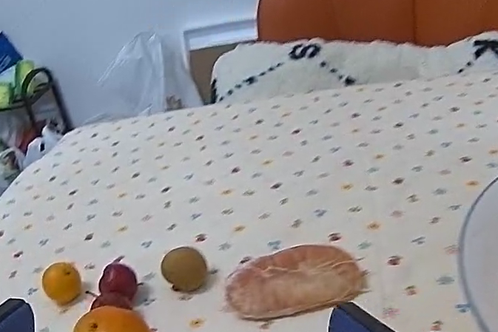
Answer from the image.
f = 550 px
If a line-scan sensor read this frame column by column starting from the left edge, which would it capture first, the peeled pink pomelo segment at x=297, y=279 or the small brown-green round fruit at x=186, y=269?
The small brown-green round fruit.
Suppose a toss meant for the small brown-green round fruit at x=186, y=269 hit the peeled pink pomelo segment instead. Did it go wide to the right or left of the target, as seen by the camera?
Right.
